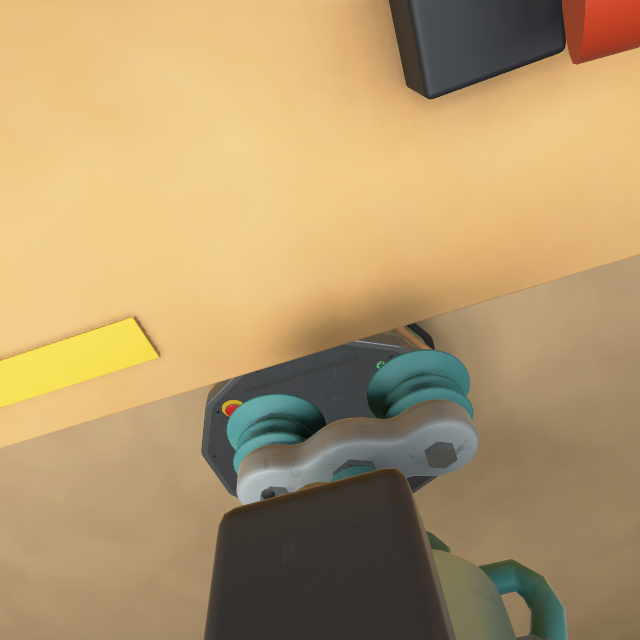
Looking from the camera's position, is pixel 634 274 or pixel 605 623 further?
pixel 605 623

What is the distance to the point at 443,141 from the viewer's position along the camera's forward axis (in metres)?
0.167

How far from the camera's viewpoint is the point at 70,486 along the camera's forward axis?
1412 millimetres

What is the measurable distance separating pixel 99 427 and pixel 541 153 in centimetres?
136.0

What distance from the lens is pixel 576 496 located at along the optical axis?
62.72 inches

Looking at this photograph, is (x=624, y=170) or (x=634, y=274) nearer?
(x=624, y=170)

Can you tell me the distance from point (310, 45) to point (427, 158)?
2.18 inches

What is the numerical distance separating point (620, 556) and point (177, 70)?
7.554ft

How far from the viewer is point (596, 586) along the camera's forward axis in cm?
194.3

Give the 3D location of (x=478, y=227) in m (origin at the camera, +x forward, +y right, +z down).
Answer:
(0.186, 0.063, -0.037)

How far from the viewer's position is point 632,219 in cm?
18.8

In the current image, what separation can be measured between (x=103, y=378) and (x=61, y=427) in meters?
0.041

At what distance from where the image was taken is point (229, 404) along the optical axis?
3.043ft

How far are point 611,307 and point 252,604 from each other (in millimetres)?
1334

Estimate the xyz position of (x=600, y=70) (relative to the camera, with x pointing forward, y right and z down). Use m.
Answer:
(0.158, 0.095, -0.084)

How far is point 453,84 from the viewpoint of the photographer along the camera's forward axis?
13.2cm

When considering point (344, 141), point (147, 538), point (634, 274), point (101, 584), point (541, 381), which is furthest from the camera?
point (101, 584)

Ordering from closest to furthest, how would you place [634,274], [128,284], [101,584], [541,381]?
[128,284] < [634,274] < [541,381] < [101,584]

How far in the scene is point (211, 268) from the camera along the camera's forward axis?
0.189 m

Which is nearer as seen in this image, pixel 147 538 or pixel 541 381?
pixel 541 381

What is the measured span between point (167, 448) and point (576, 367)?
1.168 metres

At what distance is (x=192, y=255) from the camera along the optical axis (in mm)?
185

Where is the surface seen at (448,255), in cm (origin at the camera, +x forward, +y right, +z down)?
(19.2, 5.3, -2.7)
